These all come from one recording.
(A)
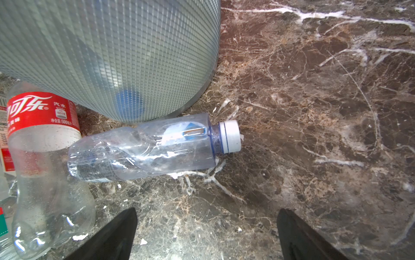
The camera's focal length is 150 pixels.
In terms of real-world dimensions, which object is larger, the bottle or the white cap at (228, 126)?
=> the bottle
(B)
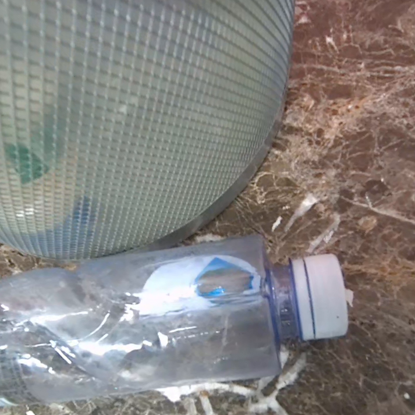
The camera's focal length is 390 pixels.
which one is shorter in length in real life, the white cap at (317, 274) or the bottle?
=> the white cap
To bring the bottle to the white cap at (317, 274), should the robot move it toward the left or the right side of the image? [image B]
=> right
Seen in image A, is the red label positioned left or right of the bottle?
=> left
